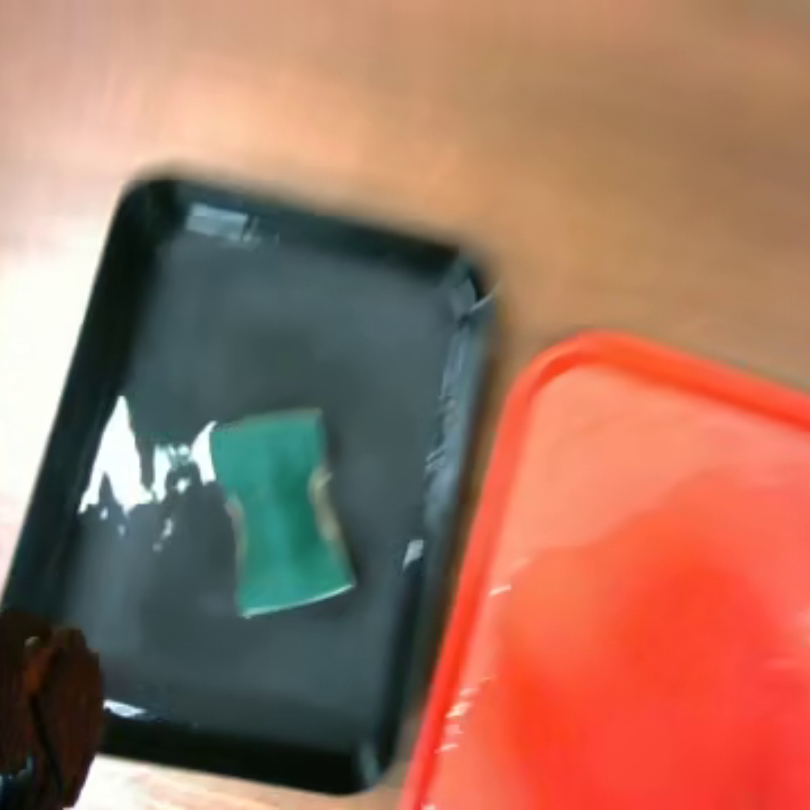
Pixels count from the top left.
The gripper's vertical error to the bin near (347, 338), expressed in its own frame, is 7 centimetres down.
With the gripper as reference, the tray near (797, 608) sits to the right.
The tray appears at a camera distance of 41 centimetres.
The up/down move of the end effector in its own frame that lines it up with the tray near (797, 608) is 21 centimetres down.
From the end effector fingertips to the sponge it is 27 centimetres.
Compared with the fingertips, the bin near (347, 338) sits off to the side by 6 centimetres to the left.
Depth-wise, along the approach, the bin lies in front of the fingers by 29 centimetres.
